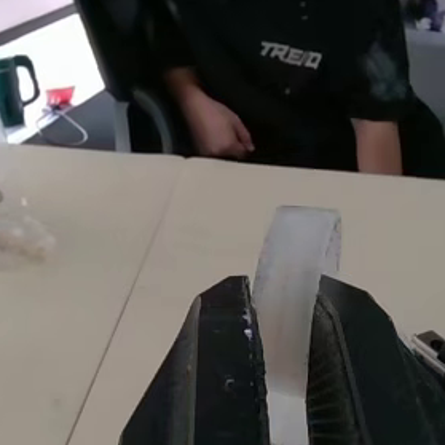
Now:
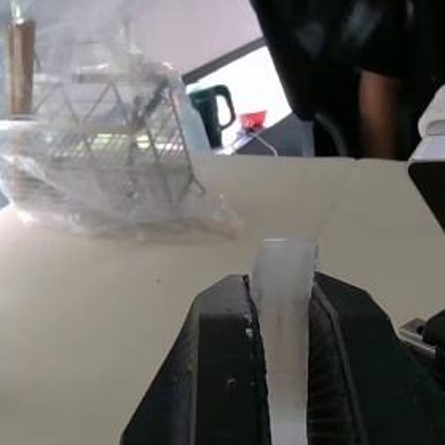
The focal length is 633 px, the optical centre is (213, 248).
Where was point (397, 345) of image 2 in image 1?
on the gripper
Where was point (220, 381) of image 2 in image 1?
on the gripper
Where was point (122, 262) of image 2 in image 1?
out of view
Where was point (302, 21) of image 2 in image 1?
out of view
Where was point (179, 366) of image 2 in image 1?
on the gripper
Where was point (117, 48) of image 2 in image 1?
out of view
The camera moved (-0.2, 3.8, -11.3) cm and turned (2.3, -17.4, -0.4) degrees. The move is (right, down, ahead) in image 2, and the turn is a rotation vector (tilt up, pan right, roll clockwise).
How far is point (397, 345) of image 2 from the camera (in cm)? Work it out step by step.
Same point in image 1: it moves with the camera, so can't triangulate
Depth by eye ≈ 7.5 cm
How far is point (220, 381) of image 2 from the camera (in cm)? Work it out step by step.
Same point in image 1: it moves with the camera, so can't triangulate
Depth by eye ≈ 6.7 cm
